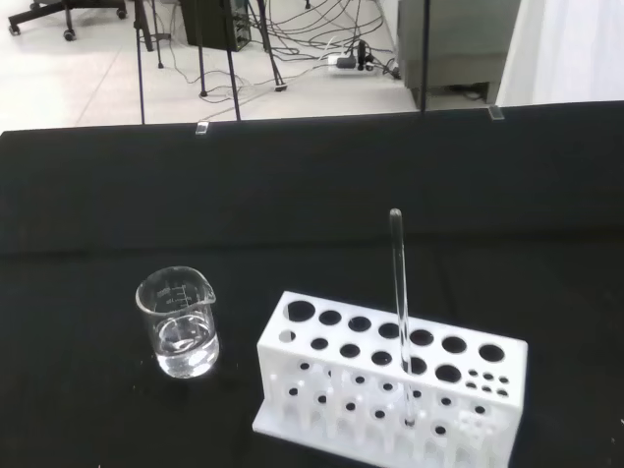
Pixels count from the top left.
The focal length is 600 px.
depth order the spot at (x=59, y=40) vs the spot at (x=270, y=47) - farther = the spot at (x=59, y=40)
camera depth of the spot at (x=368, y=445) = 0.55 metres
depth margin the spot at (x=156, y=77) over the spot at (x=520, y=177) = 2.08 metres
the spot at (x=146, y=86) distance from viewpoint = 2.88 metres
distance camera to the spot at (x=85, y=52) = 3.23 metres
the spot at (x=156, y=77) → the spot at (x=146, y=86) length = 0.10 metres
line length the spot at (x=368, y=445) to the spot at (x=270, y=47) = 2.57 metres
